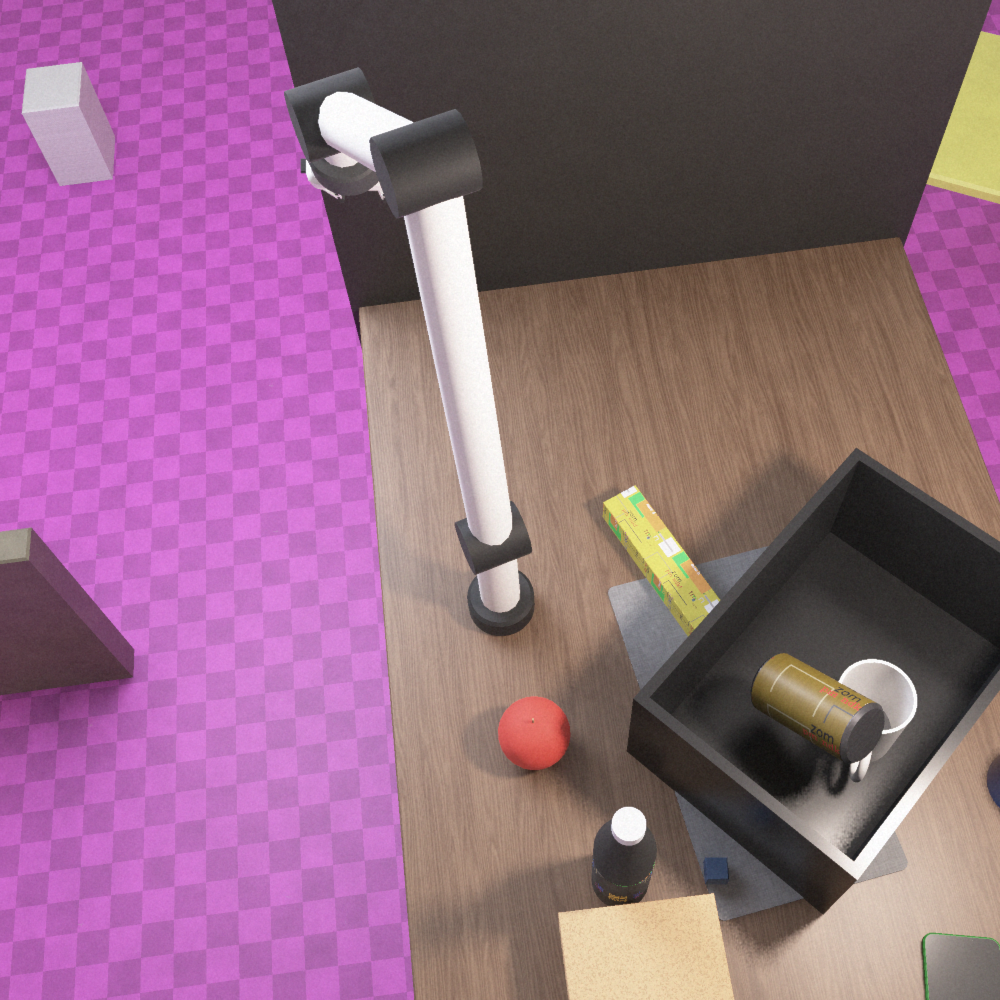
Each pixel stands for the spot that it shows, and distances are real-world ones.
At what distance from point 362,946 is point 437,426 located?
3.301 feet

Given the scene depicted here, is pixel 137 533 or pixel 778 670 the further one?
pixel 137 533

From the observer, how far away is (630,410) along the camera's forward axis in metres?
1.541

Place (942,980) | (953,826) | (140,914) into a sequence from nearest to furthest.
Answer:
(942,980)
(953,826)
(140,914)

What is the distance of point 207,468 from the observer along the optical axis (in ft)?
8.317

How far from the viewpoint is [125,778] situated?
2215 mm

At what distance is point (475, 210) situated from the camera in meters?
1.510

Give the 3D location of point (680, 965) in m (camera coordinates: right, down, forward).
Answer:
(0.173, 0.445, 1.146)

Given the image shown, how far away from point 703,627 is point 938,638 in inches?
13.19

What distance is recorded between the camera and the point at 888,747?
1.270 metres

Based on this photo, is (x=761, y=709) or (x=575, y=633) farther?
(x=575, y=633)

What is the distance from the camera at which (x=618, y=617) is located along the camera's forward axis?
1.399 meters

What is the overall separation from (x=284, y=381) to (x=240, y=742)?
0.817m

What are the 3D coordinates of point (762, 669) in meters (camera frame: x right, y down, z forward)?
(0.269, 0.173, 1.226)

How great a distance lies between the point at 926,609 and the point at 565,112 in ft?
2.329

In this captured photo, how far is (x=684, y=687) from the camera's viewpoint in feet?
4.258

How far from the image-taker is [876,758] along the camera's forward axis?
1292mm
